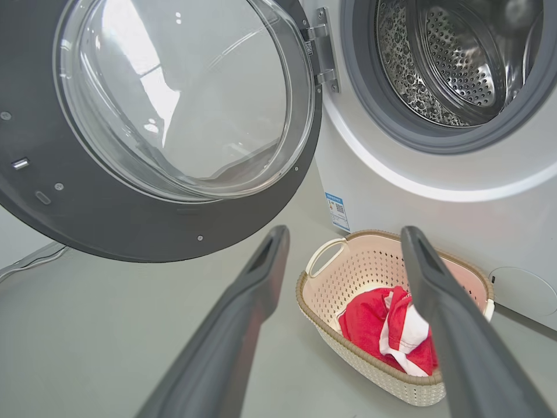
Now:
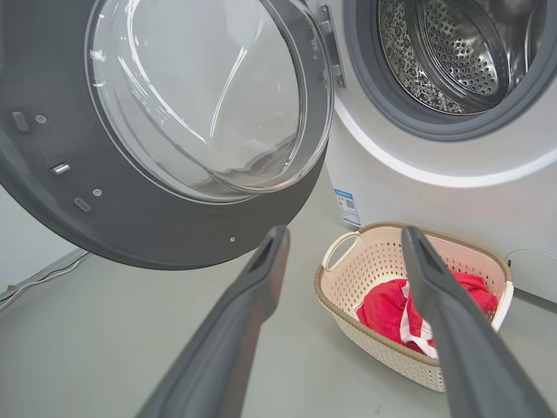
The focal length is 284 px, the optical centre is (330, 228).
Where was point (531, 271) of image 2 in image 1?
[514, 289]
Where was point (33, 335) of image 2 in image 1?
[9, 324]
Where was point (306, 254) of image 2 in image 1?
[293, 257]
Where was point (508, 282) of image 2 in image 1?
[489, 300]
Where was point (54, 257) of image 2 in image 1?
[36, 247]
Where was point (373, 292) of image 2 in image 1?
[355, 301]
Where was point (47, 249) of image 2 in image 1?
[29, 236]
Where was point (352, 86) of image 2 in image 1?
[346, 91]
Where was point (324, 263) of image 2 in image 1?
[308, 269]
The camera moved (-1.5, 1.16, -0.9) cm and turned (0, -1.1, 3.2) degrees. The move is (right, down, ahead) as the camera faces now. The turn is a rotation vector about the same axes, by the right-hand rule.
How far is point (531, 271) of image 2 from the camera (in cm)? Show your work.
Match in image 1: (514, 289)
Lens distortion: small
Without the rotation = (514, 289) rotated by (0, 1.1, -3.2) degrees = (525, 279)
Disparity in y = 279 - 271 = 8 px, too small to triangulate
Depth ≈ 47.7 cm
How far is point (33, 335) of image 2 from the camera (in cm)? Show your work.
Match in image 1: (9, 324)
Lens distortion: too large to triangulate
Depth ≈ 78.2 cm
